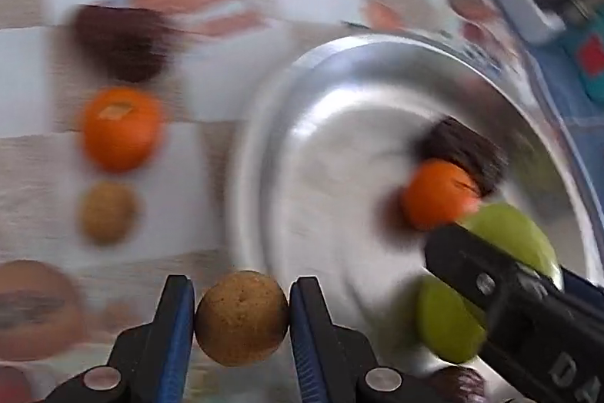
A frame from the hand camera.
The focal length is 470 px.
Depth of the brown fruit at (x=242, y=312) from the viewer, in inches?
The depth is 4.4 inches.
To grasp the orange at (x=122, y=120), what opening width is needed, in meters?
Looks like 0.032 meters.
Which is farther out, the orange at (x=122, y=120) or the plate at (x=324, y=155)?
Farther: the plate
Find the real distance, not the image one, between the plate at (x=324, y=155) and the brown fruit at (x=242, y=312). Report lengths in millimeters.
That's roughly 137 millimeters.
